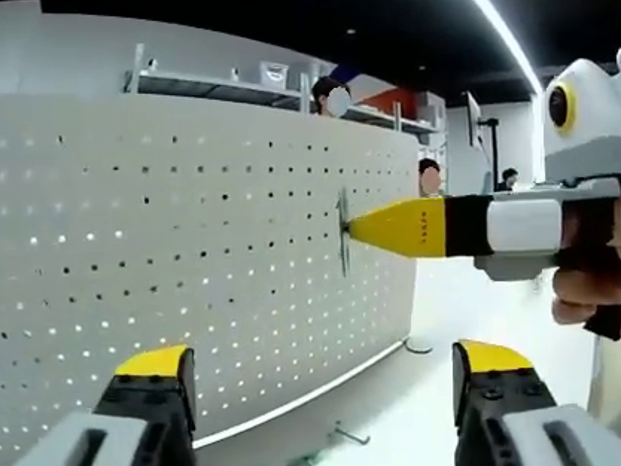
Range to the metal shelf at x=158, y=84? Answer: 2015 millimeters
